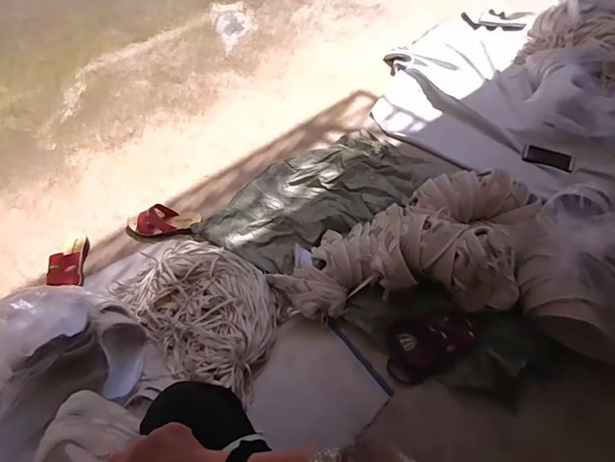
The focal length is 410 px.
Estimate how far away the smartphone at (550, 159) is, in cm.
140.1
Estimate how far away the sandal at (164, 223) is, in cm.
120.2
